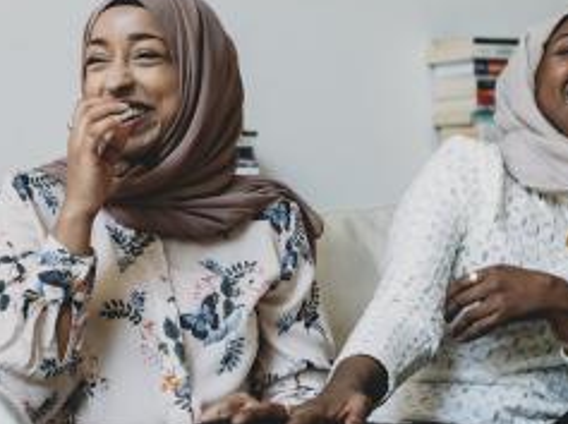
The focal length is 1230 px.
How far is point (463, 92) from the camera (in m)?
2.691
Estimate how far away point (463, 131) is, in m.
2.708
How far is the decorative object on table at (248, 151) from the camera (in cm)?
237.3
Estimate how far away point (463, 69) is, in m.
2.688
